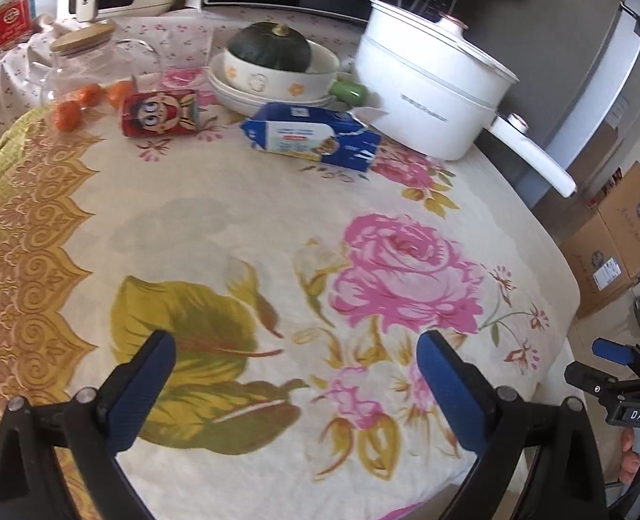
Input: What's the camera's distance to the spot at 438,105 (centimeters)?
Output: roughly 29.5 centimeters
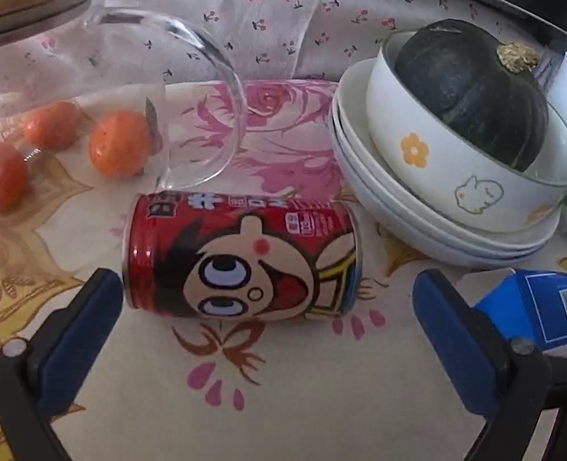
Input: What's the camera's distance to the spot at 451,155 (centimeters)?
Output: roughly 14.1 centimeters
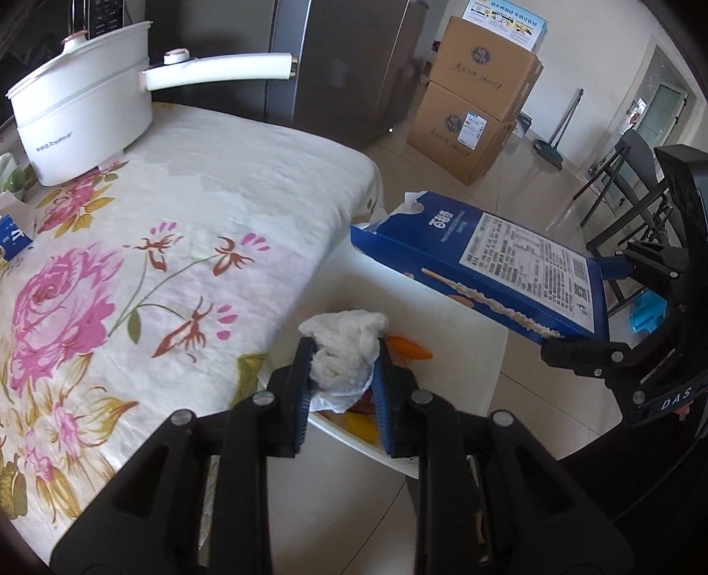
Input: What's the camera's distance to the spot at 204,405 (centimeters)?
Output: roughly 13.4 centimeters
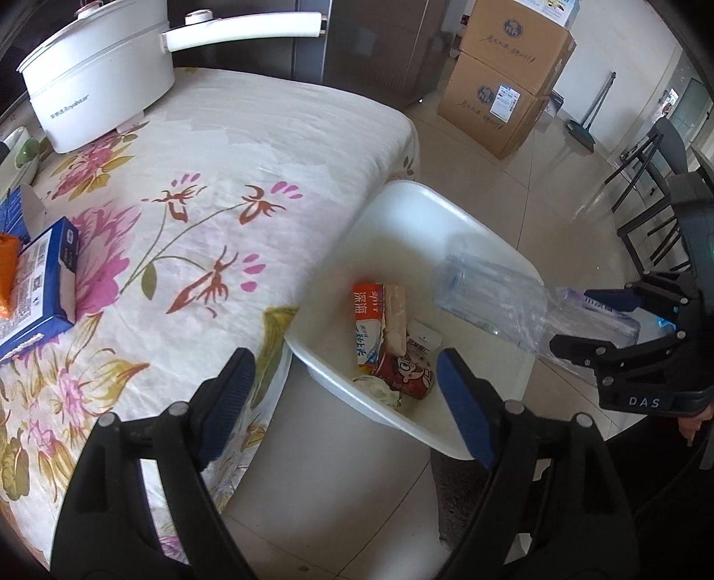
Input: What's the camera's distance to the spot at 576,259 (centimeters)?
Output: roughly 67.9 centimeters
